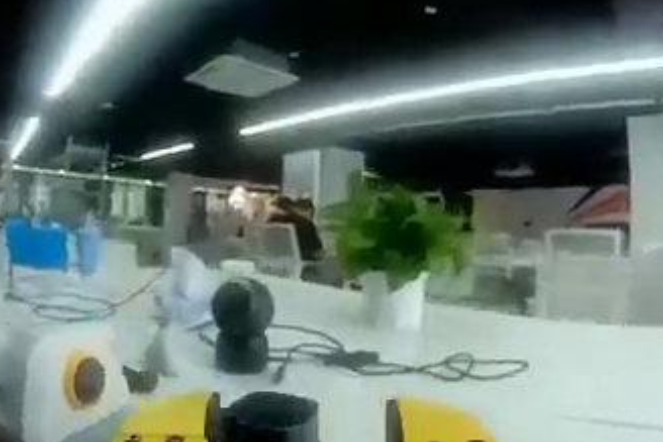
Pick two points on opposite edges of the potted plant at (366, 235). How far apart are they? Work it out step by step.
Actual span ≈ 24.5 cm
Edge pixels: (332, 210), (424, 276)
Span in pixels = √((424 − 332)² + (276 − 210)²) = 113 px
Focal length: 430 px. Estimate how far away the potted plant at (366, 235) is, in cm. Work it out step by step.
Depth = focal length × actual span ÷ span in pixels = 430 × 24.5 ÷ 113 = 93.2 cm
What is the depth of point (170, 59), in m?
3.828
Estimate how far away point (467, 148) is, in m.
4.958
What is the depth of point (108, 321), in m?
0.748
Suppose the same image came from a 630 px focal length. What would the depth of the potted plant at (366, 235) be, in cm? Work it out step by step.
Depth = focal length × actual span ÷ span in pixels = 630 × 24.5 ÷ 113 = 136.6 cm
